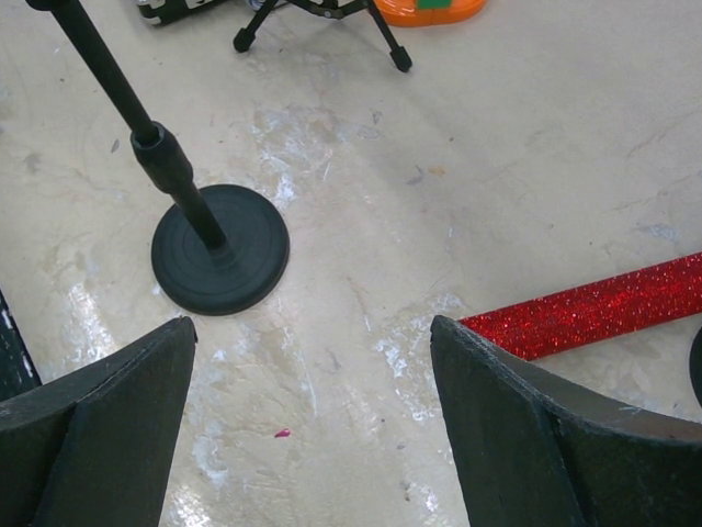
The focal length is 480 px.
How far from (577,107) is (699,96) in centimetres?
10.3

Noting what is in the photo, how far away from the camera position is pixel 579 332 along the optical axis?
320mm

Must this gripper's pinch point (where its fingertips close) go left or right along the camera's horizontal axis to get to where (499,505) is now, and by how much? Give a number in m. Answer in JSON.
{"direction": "right", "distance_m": 0.043}

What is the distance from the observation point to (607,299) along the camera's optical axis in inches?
12.79

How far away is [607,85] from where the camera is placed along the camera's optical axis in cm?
43.8

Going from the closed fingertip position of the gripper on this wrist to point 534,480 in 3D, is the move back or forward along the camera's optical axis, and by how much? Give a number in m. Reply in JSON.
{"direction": "back", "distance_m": 0.065}

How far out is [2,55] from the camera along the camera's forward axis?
1.521 ft

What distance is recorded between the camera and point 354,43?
46.1 centimetres

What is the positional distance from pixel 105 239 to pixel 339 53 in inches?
10.82

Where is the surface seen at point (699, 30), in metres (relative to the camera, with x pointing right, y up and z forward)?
(0.317, 0.213, 0.460)

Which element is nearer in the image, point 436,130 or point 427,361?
point 427,361

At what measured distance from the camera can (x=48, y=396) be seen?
8.0 centimetres

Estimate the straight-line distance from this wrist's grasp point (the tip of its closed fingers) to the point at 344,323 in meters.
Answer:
0.210

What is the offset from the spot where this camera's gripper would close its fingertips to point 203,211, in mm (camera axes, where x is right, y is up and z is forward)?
(-86, 63, 166)

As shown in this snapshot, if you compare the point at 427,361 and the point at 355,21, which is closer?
the point at 427,361

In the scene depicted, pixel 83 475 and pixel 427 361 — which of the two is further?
pixel 427 361

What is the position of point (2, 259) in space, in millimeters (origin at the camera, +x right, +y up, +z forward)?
(-294, 3, 378)

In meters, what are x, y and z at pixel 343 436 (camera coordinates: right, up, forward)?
(-0.005, -0.119, 0.326)

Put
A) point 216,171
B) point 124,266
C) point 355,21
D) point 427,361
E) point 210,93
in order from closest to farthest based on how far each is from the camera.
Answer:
1. point 427,361
2. point 124,266
3. point 216,171
4. point 210,93
5. point 355,21

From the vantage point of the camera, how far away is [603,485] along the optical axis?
0.207 ft

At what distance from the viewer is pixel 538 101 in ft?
1.416

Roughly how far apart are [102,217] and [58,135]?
0.107 meters

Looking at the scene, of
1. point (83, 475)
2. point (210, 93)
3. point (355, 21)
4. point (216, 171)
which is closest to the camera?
point (83, 475)

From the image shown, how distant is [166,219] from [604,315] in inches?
12.95

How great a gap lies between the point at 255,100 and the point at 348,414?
29.0 cm

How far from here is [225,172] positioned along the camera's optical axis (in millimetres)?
407

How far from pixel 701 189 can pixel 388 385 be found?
295mm
